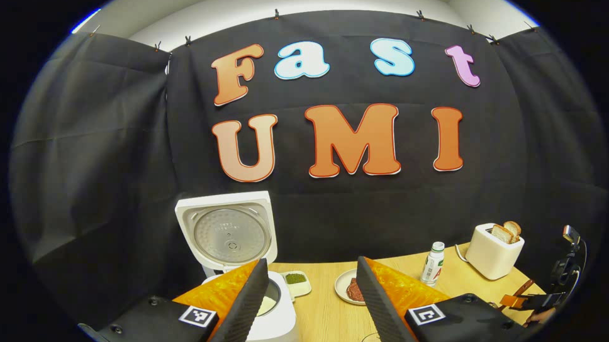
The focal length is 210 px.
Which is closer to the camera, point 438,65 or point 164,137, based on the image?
point 438,65

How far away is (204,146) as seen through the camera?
0.910 metres

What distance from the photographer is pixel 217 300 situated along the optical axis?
0.077 metres

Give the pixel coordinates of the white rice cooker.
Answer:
(258, 322)

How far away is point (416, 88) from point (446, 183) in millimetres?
441

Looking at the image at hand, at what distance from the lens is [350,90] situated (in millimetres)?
703

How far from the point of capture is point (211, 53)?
2.674 feet

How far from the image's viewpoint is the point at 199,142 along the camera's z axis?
90.8 cm

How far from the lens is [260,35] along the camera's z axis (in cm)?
75.3

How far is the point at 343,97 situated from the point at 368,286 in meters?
0.738

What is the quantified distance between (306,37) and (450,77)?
651mm

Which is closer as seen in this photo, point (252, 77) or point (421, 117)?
point (421, 117)

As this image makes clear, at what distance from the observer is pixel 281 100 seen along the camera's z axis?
2.535 ft

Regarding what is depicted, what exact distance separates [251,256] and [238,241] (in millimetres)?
72

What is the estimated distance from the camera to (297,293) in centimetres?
55.0

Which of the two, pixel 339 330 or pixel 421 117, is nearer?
pixel 339 330

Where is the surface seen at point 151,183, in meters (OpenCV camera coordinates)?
(-0.730, 0.055, 0.754)

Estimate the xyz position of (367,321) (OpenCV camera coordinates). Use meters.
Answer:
(0.164, 0.447, 0.367)
